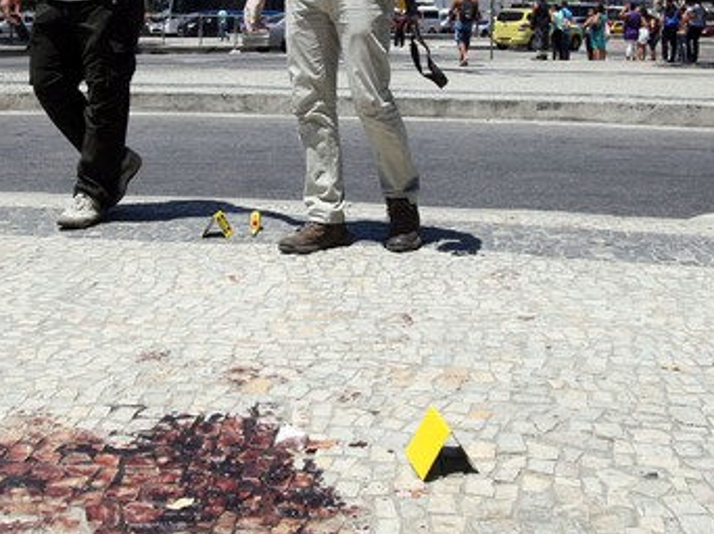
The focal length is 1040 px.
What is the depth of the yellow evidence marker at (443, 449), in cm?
221.5
